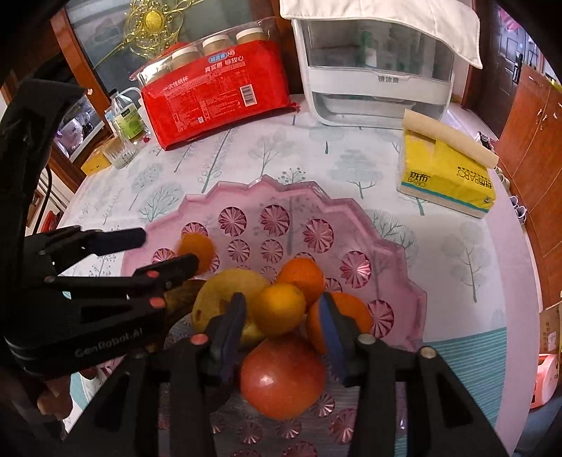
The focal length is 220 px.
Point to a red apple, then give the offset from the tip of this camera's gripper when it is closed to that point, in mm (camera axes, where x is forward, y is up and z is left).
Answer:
[283, 376], offset (-17, -46, 0)

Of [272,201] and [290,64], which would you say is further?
[290,64]

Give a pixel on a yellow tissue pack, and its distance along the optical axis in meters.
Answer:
(446,172), 0.180 meters

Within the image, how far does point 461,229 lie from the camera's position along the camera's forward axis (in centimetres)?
19.7

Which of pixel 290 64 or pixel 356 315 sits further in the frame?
pixel 290 64

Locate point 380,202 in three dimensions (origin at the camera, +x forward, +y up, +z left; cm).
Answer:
(23.7, 4.8, -11.9)

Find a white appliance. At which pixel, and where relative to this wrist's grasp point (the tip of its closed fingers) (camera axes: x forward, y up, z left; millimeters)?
(372,70), offset (79, 275, -126)

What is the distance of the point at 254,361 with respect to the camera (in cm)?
12.4

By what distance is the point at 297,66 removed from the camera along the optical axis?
356 mm

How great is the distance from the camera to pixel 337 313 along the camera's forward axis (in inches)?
3.76

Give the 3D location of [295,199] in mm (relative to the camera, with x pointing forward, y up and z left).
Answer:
(184, 37, -12)

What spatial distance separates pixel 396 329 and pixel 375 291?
1.31 inches

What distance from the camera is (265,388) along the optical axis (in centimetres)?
11.2

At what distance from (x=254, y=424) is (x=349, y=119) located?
427mm

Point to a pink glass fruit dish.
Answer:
(281, 197)

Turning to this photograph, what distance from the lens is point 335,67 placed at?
0.220 metres

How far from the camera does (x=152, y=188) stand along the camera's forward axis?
34.1cm

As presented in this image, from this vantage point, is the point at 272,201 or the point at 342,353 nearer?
the point at 342,353

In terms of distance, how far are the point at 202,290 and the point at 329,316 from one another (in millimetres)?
107

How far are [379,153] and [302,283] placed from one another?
0.244m

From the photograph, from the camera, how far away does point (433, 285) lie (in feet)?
0.582
